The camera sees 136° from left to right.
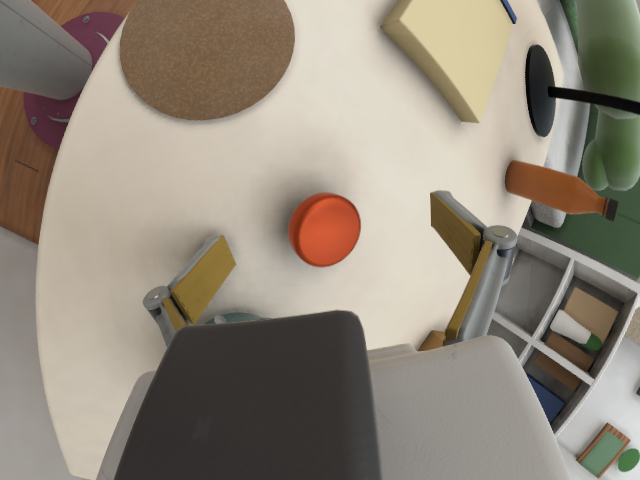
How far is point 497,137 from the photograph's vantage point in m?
0.291

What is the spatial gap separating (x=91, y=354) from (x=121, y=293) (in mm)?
76

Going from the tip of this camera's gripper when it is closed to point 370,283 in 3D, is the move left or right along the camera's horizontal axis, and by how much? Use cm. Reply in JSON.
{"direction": "right", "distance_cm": 4.9}

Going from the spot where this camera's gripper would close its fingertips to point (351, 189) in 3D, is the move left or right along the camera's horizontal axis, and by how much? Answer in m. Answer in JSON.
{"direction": "right", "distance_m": 0.024}

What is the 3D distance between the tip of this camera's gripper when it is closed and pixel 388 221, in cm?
9.8

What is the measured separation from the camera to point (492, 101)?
0.867ft

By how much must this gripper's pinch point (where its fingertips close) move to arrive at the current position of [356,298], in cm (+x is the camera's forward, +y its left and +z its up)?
(9.2, -3.5, -6.6)

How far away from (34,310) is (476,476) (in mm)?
911

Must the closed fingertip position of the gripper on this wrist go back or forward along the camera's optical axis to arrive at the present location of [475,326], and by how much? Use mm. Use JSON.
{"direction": "back", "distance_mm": 98}

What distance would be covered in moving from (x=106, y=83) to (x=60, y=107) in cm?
75.8

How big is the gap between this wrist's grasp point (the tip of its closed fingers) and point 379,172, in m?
0.086

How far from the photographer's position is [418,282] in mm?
306

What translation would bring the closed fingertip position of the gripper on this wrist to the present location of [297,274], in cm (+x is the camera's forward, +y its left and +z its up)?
(4.9, 2.1, -3.6)

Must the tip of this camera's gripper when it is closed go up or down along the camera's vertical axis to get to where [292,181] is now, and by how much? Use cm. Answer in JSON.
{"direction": "up", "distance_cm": 3.5}

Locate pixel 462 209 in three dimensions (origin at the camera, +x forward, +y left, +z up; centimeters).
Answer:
(13.0, -7.6, 1.6)

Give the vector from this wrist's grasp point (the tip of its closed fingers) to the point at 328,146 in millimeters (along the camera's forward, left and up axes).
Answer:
(20, -4, 63)

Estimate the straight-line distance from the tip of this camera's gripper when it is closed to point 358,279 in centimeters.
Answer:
10.1

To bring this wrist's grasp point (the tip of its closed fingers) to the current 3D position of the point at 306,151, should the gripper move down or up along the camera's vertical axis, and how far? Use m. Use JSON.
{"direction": "up", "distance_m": 0.056}

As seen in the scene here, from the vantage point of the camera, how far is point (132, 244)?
0.151m

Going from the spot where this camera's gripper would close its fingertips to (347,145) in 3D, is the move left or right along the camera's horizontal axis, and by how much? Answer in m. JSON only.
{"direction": "right", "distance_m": 0.019}
